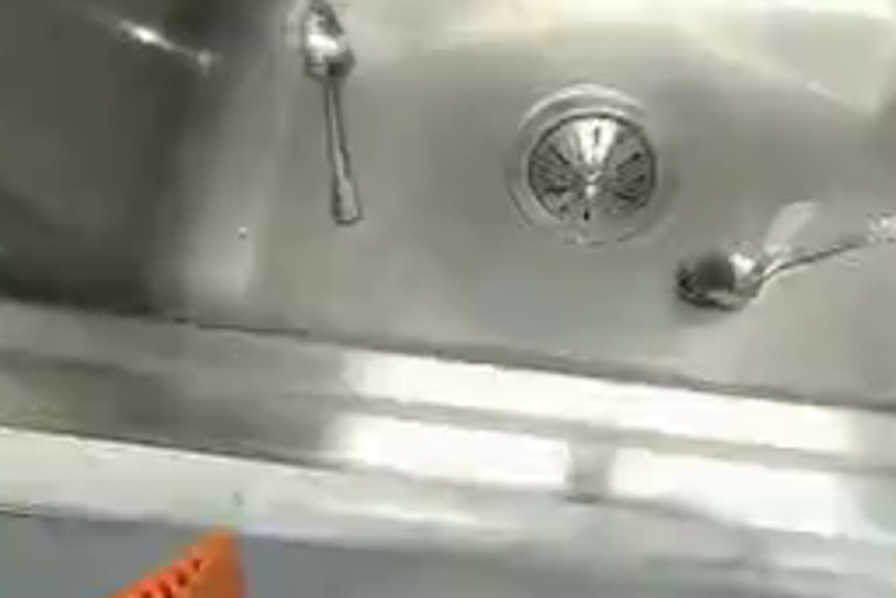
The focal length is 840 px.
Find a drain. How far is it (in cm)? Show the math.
Pixel: (586, 180)
Edges: (519, 166), (659, 166)
Span in pixels = 659 - 519 = 140 px
Physical span ~ 9.3 cm
Depth = focal length * physical span / span in pixels = 840 * 9.3 / 140 = 55.8 cm
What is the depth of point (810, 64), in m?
0.566
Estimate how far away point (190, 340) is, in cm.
29.8
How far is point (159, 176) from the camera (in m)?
0.472
